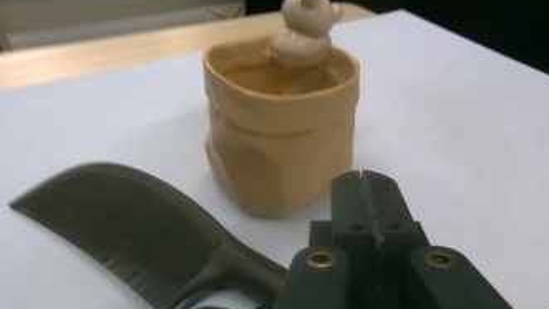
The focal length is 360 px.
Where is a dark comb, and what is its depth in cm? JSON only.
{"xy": [113, 210], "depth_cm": 17.9}
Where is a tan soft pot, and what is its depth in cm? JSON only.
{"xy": [279, 140], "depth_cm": 16.1}
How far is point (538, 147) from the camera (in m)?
0.319
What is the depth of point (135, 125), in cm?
23.8
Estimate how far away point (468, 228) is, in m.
0.226
